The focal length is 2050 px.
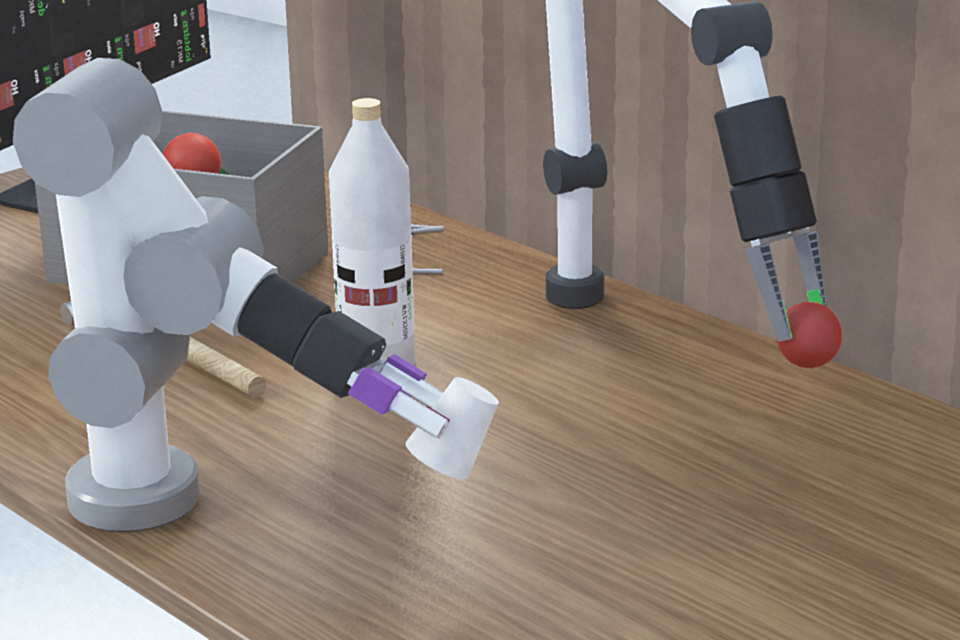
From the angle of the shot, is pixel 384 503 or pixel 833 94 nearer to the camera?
pixel 384 503

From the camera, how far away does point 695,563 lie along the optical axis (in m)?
1.937

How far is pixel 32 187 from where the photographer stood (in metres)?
2.870

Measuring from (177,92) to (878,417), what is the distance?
413.5 cm

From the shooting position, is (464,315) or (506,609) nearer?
(506,609)

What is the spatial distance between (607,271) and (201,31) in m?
0.710

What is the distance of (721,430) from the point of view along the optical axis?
2.184m

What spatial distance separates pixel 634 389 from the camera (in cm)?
227.7

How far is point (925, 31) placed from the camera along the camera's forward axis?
2.361 metres

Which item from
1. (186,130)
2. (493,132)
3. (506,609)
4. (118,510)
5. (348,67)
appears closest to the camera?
(506,609)

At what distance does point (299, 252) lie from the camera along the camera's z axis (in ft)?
8.446

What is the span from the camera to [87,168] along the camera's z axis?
1861mm

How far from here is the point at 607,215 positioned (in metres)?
2.842

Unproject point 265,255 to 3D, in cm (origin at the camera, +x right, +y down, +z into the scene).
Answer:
(-25.9, -7.8, 247.9)

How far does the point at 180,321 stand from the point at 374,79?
4.130ft

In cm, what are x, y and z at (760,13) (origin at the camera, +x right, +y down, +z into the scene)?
(26.8, -29.3, 196.1)

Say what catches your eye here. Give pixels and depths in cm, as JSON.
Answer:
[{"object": "bottle", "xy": [373, 232], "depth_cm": 224.1}]

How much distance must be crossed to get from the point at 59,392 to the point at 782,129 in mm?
735
